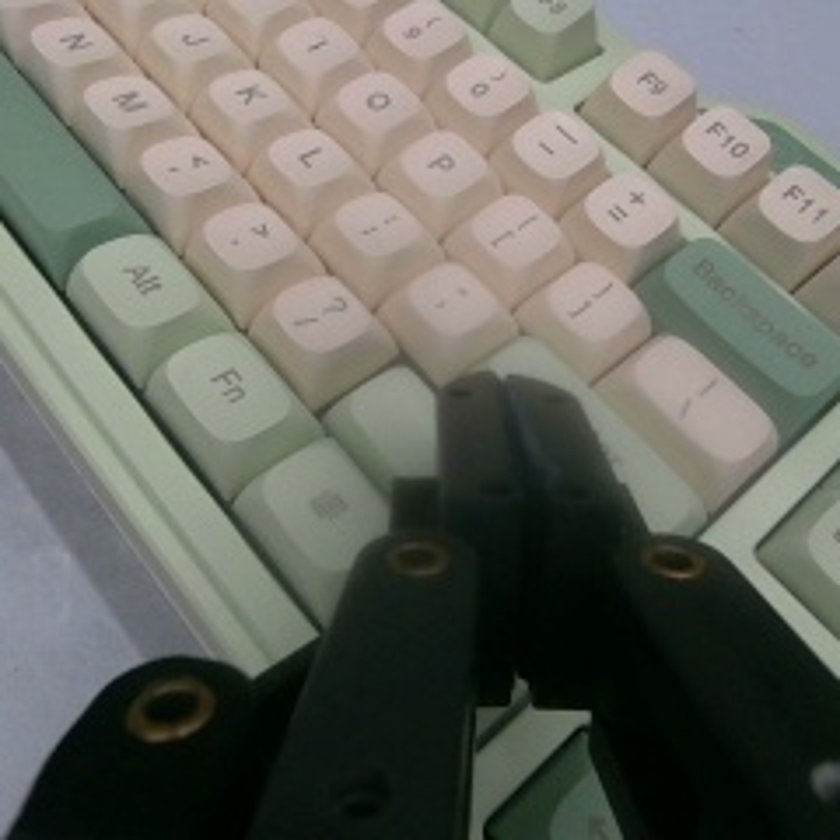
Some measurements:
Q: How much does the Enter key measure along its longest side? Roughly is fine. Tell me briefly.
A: About 35 millimeters.
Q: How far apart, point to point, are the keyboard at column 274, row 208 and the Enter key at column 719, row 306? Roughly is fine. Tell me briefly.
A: Around 78 millimeters, point to point.
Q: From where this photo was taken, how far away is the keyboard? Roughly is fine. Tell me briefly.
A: 134 millimeters from the camera.
